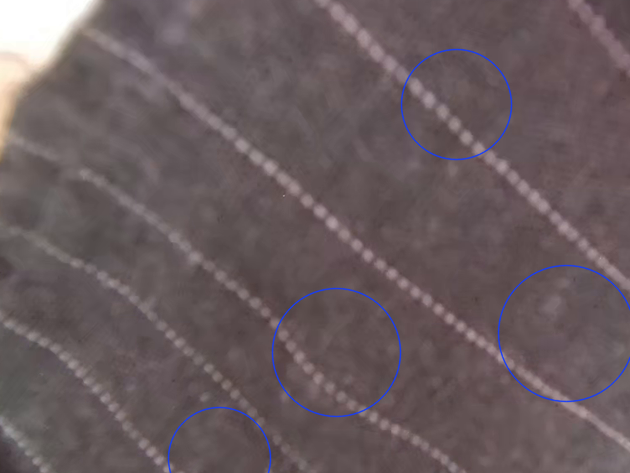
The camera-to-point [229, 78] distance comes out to 6 cm.
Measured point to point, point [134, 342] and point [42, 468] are 2 cm apart.
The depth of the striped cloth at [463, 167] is 5 cm.
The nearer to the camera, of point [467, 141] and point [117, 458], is point [467, 141].
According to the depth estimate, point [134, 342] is 7 cm from the camera.
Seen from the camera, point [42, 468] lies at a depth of 8 cm.
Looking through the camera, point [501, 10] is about 5 cm away.
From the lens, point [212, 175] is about 6 cm away.
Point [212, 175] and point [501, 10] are 3 cm apart.
